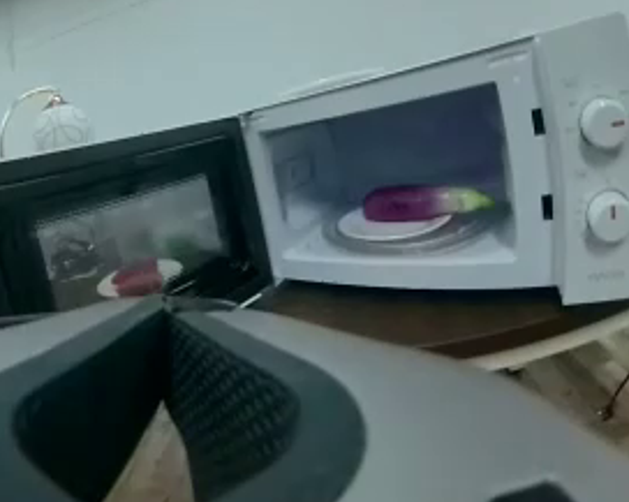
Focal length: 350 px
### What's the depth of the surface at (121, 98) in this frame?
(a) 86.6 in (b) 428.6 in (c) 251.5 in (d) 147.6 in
a

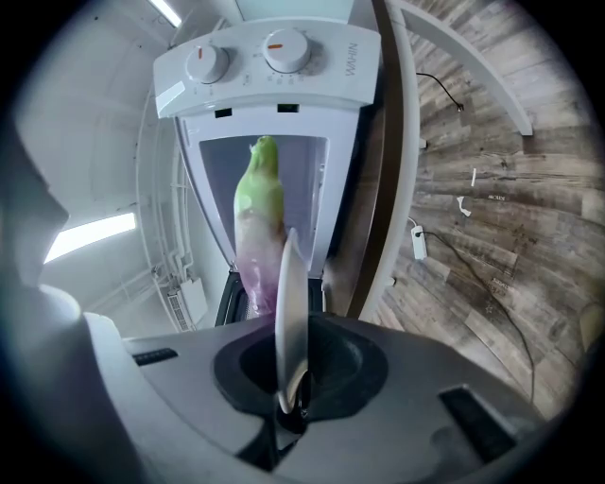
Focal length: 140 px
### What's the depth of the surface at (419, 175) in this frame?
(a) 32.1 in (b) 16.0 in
a

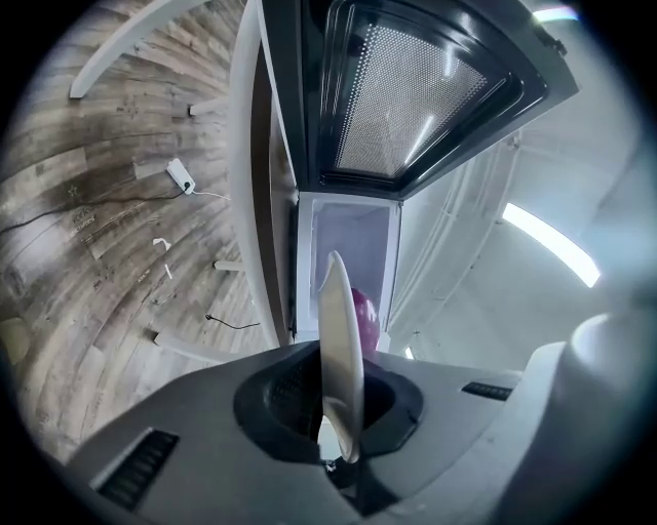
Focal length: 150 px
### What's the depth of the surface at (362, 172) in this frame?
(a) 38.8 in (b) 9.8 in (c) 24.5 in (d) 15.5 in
b

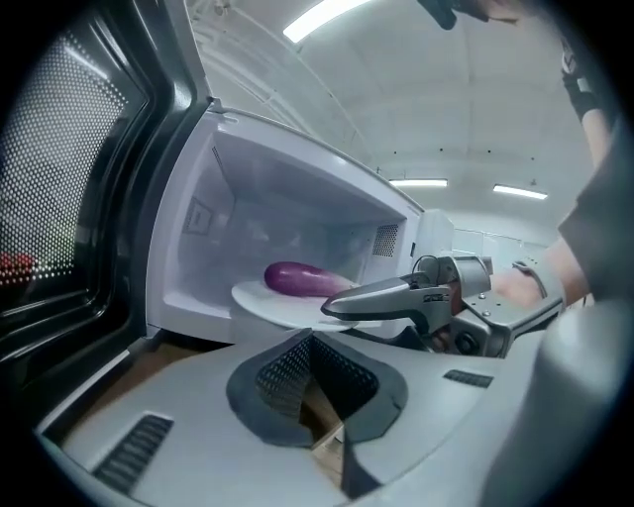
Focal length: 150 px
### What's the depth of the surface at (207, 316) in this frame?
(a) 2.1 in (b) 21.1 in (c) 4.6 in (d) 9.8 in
c

